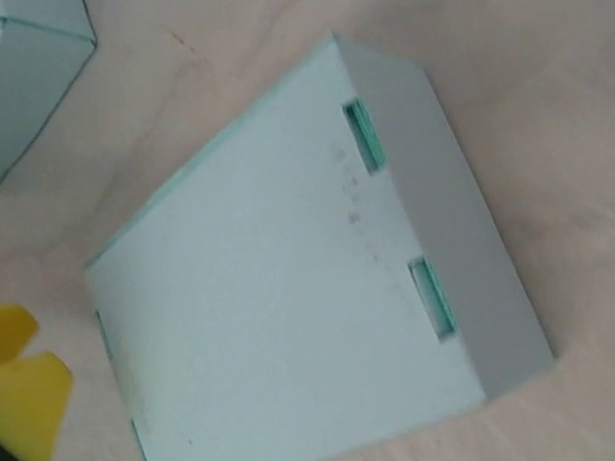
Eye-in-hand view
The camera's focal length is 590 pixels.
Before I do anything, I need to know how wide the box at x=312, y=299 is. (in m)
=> 0.100 meters, roughly.
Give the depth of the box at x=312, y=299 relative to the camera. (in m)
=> It's roughly 0.163 meters from the lens.
